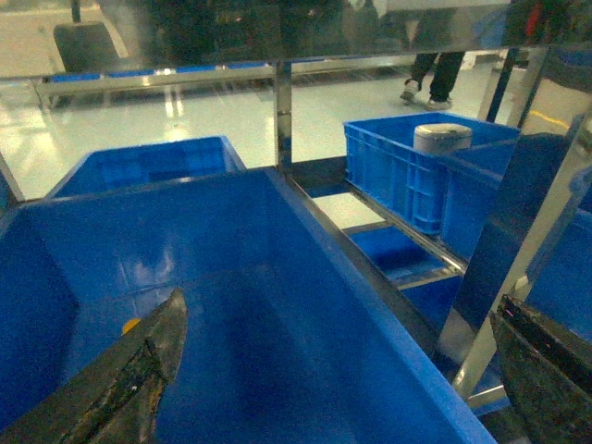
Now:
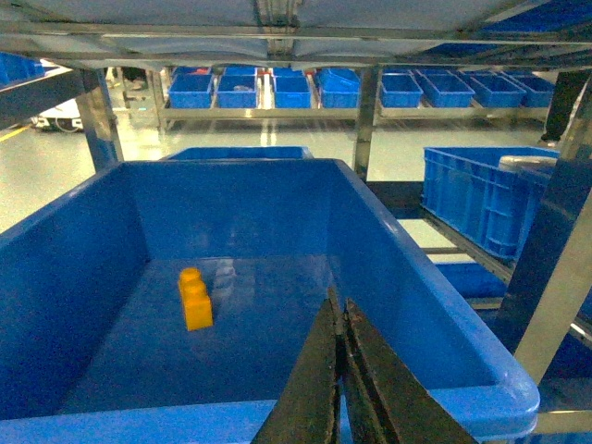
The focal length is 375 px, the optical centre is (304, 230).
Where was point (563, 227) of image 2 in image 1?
[500, 263]
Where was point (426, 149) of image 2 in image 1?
[346, 125]
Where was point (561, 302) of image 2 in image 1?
hidden
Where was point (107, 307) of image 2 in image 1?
[45, 381]
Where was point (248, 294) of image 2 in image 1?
[198, 325]
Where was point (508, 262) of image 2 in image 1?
[434, 236]
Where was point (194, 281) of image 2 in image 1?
hidden
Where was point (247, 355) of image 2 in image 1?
[213, 398]
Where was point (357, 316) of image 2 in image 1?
on the gripper
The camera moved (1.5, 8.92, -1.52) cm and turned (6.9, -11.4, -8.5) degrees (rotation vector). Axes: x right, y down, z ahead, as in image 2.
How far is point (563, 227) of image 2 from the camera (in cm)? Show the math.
Same point in image 1: (500, 263)
Lens distortion: small
Without the rotation = (500, 263) rotated by (-6.9, 11.4, 8.5) degrees = (602, 357)
Disparity in y = 357 - 227 = 130 px
Pixels from centre = 357 - 230 = 127 px
Depth = (focal length * move down - pixels from centre * move ahead) / disparity = (375 * 8.92 - 127 * (-1.52)) / 130 = (3345 - (-193.04)) / 130 = 3538.04 / 130 = 27.2 cm
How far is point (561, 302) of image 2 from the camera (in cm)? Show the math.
Same point in image 1: hidden, so can't triangulate
Depth ≈ 29.5 cm
